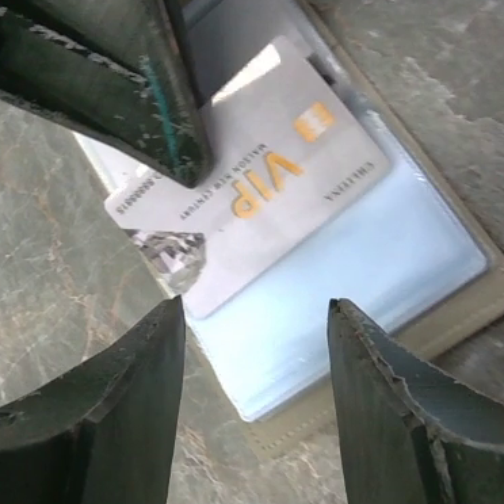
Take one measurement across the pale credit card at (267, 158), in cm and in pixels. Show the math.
Actual span ≈ 8.5 cm
Edges: (147, 258), (338, 100)
Span in the image = √((338 - 147)² + (258 - 100)²) = 248 px
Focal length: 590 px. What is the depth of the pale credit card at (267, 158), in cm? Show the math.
Distance = focal length · actual span / span in the image = 590 · 8.5 / 248 = 20.2 cm
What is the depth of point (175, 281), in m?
0.207
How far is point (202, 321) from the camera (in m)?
0.203
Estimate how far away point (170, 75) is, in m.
0.170
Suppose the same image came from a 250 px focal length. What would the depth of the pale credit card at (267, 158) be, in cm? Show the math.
Distance = focal length · actual span / span in the image = 250 · 8.5 / 248 = 8.6 cm
